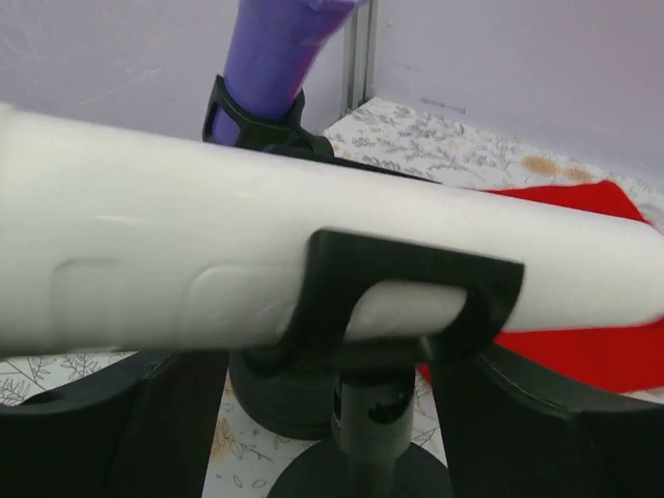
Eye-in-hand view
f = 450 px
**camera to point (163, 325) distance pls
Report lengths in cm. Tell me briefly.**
In camera coordinates, point (163, 325) has a depth of 7.1 cm.

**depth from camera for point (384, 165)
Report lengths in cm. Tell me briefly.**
Looking through the camera, point (384, 165) is about 48.6 cm away.

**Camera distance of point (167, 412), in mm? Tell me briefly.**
Looking through the camera, point (167, 412) is about 90 mm away.

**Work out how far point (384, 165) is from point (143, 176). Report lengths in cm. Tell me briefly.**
Between point (384, 165) and point (143, 176), the distance is 43.4 cm.

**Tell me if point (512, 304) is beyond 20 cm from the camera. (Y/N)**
N.

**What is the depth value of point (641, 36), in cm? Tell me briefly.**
Point (641, 36) has a depth from the camera of 42.8 cm.

